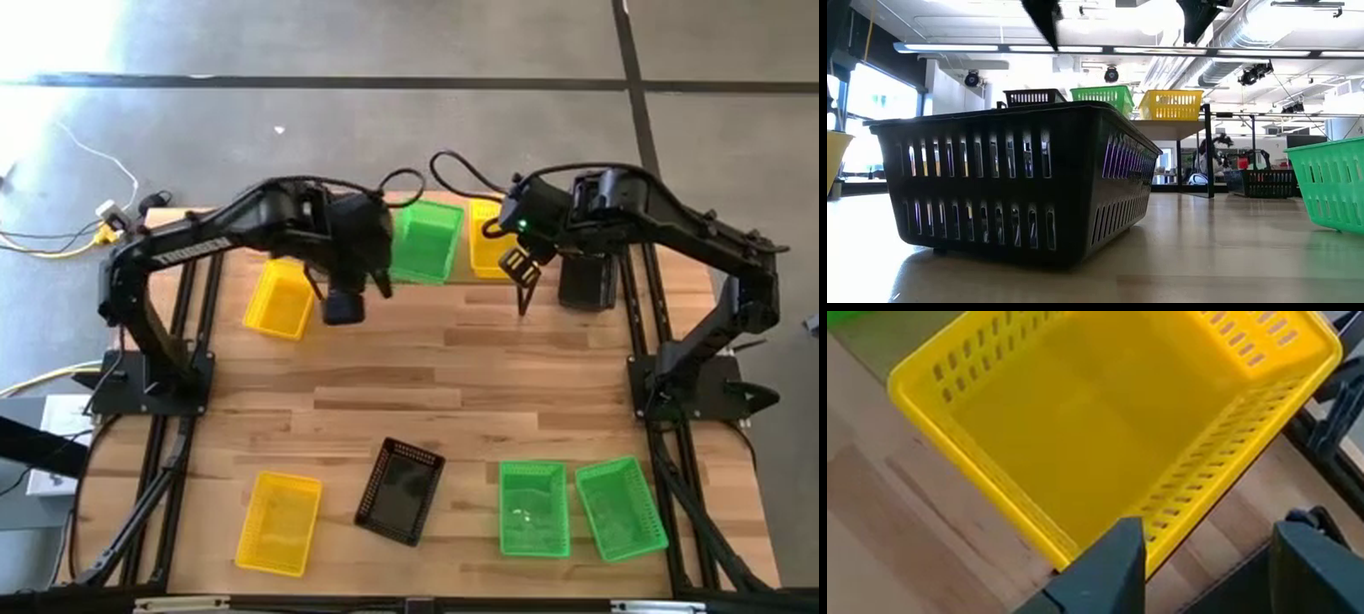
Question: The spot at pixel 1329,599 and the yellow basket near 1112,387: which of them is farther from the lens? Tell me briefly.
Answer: Probably the yellow basket near 1112,387.

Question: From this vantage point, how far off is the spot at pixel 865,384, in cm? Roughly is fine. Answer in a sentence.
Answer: It's about 40 cm away.

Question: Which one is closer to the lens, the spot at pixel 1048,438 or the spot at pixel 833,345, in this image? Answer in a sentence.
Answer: I'd say the spot at pixel 1048,438.

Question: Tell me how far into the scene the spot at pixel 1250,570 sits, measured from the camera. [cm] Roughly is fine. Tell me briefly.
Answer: 43 cm, roughly.

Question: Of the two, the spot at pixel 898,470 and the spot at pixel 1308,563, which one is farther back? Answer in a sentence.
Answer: My answer is the spot at pixel 898,470.

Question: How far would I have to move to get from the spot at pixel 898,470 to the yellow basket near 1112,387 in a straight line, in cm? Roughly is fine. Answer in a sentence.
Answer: My estimate is 18 cm.

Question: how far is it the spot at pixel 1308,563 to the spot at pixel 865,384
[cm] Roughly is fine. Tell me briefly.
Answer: Best guess: 37 cm.

